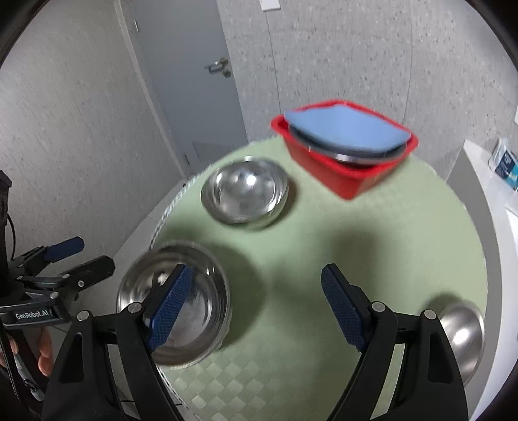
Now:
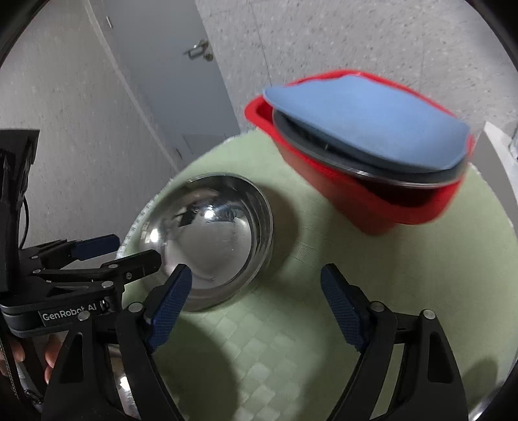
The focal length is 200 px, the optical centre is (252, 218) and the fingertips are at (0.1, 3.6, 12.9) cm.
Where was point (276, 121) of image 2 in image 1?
[291, 131]
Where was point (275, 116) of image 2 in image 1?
[290, 128]
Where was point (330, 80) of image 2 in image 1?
[325, 108]
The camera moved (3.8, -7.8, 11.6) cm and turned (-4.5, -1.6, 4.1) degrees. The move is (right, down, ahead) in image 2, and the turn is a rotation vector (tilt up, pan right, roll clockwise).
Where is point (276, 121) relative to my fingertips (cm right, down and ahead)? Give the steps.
In image 1: (291, 131)
Lens distortion: too large to triangulate
Depth by eye: about 15.8 cm
Right of the camera: about 2.1 cm
Down from the camera: about -8.3 cm
Offset = (right, down, depth) - fingertips = (2.1, -8.3, 15.8) - (0.1, 3.6, 12.9) = (2.0, -11.9, 2.9) cm
Between the fingers? no
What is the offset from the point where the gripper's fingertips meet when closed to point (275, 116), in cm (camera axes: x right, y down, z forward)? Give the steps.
In image 1: (290, 128)
Lens distortion: too large to triangulate
Depth by eye: about 16.4 cm
Right of the camera: about 2.1 cm
Down from the camera: about -9.2 cm
Offset = (right, down, depth) - fingertips = (2.1, -9.2, 16.4) - (0.1, 3.6, 12.9) = (2.0, -12.8, 3.5) cm
Between the fingers? no
